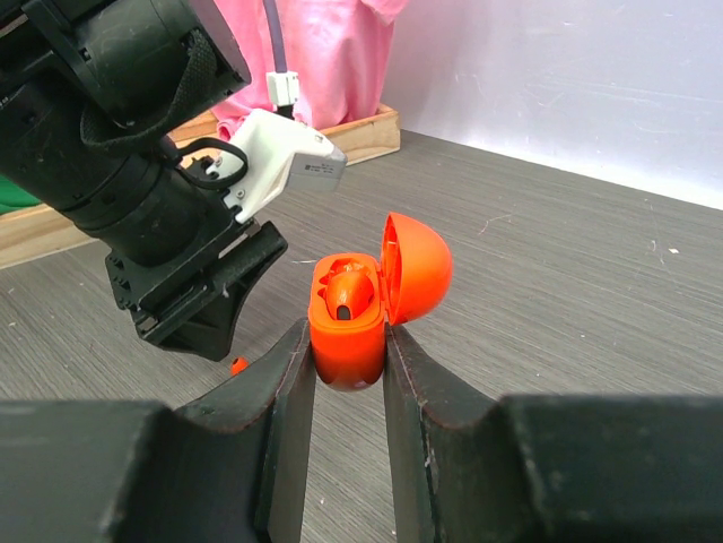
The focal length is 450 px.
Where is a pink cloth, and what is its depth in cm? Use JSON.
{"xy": [337, 40], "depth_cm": 50.3}
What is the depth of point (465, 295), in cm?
38.9
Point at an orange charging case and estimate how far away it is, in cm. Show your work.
Location: (357, 291)
Endpoints: (315, 361), (425, 225)
Span in the image = √((425 - 315)² + (361 - 225)²) = 175 px
True span ≈ 4.7 cm
Distance from the camera = focal length · true span / span in the image = 450 · 4.7 / 175 = 12.1 cm
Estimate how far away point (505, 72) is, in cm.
57.0
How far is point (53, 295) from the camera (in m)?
0.422
